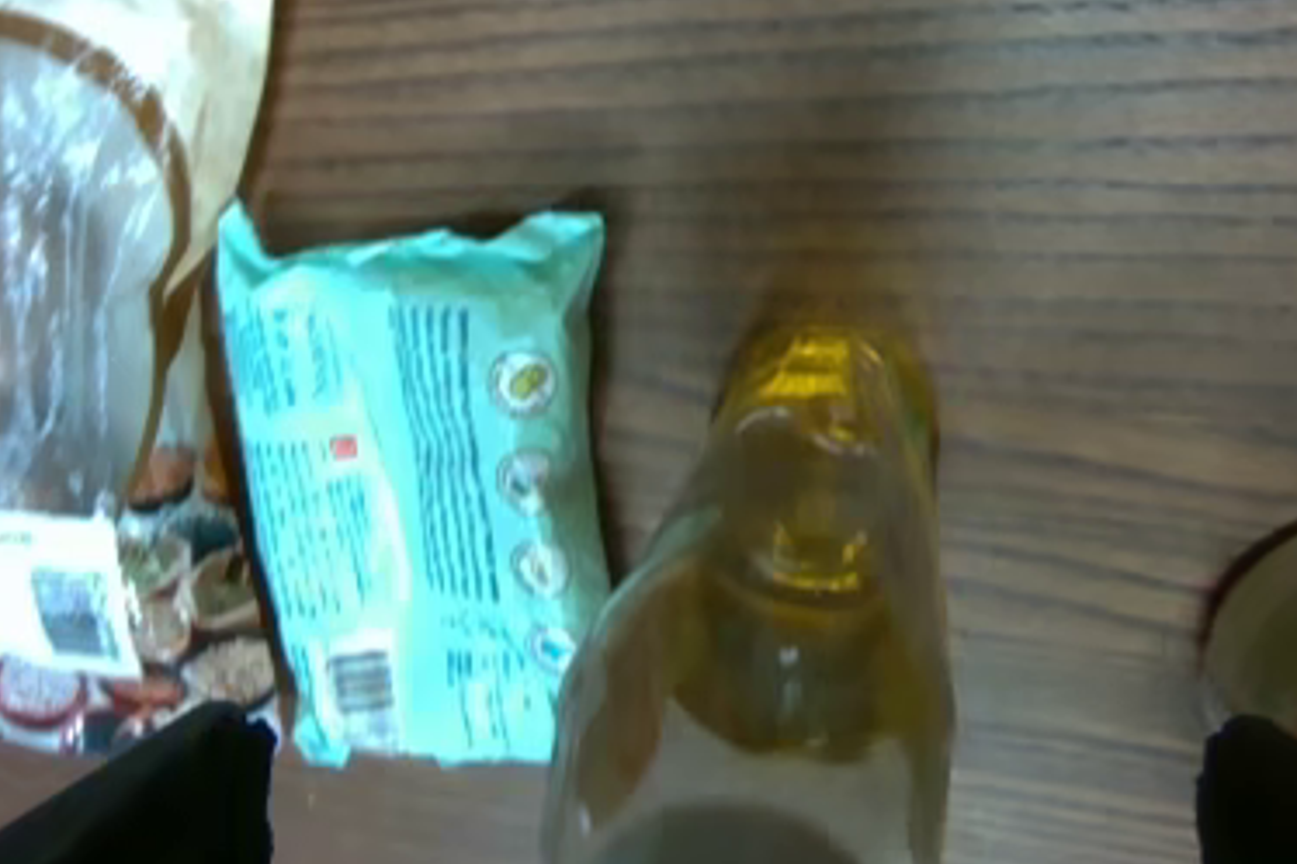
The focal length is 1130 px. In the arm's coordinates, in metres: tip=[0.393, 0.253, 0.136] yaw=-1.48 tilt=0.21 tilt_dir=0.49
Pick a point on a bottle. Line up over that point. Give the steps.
Bottle: at (754, 716)
Spot straight below the gripper: (763, 758)
Error right in the picture: about -0.001 m
Error up in the picture: about -0.002 m
Picture right, in the arm's axes = (cos(yaw), sin(yaw)) = (cos(-1.48), sin(-1.48)) = (0.091, -0.996)
Picture up, in the arm's axes = (-sin(yaw), cos(yaw)) = (0.996, 0.091)
Move = error right * picture right + error up * picture up = -0.001 * (0.091, -0.996) + (-0.002) * (0.996, 0.091) = (-0.002, 0.001) m
Goal = tip + move = (0.393, 0.253) + (-0.002, 0.001) = (0.391, 0.254) m
Length of the move = sqrt((-0.002)^2 + 0.001^2) = 0.002 m
Lined up to begin with (within 0.02 m)? 0.002 < 0.02, so yes
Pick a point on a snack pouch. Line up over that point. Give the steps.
Snack pouch: at (407, 345)
Spot straight below the gripper: (763, 758)
Error right in the picture: about -0.077 m
Error up in the picture: about 0.009 m
Picture right, in the arm's axes = (cos(yaw), sin(yaw)) = (cos(-1.48), sin(-1.48)) = (0.091, -0.996)
Picture up, in the arm's axes = (-sin(yaw), cos(yaw)) = (0.996, 0.091)
Move = error right * picture right + error up * picture up = -0.077 * (0.091, -0.996) + 0.009 * (0.996, 0.091) = (0.002, 0.078) m
Goal = tip + move = (0.393, 0.253) + (0.002, 0.078) = (0.395, 0.331) m
Length of the move = sqrt(0.002^2 + 0.078^2) = 0.078 m
Lined up to begin with (within 0.02 m)? 0.078 >= 0.02, so no
